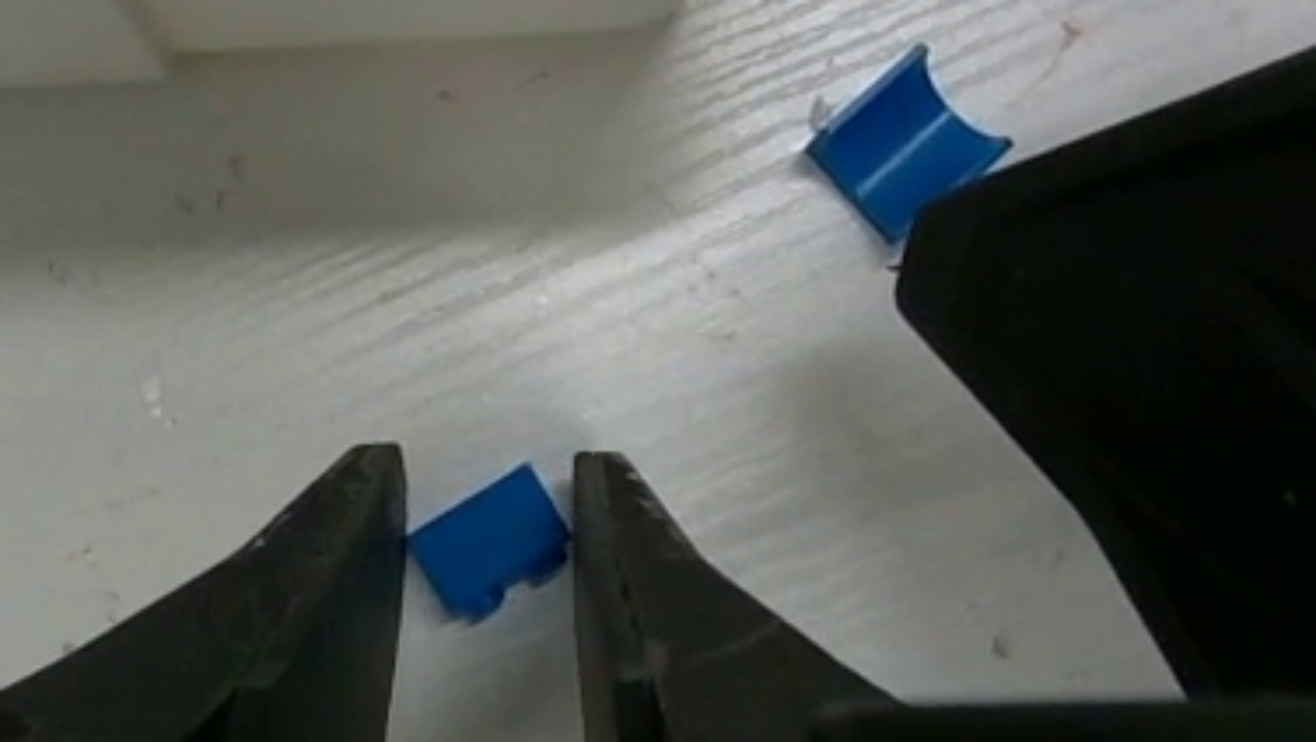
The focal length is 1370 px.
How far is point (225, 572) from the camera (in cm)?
10.5
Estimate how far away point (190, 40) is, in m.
0.146
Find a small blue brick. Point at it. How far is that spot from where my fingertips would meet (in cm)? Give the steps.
Where the fingertips would meet: pixel (507, 481), depth ≈ 14.9 cm
Small blue brick: pixel (502, 540), depth ≈ 14.9 cm
Forward = object depth − fingertip depth = 14.9 − 14.9 = 0.0 cm
Right of the fingertips ≈ -0.1 cm
Down from the fingertips ≈ 0.6 cm
Distance = √(forward² + right² + down²) = √(0.0² + (-0.1)² + 0.6²) = 0.6 cm
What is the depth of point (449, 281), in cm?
15.7
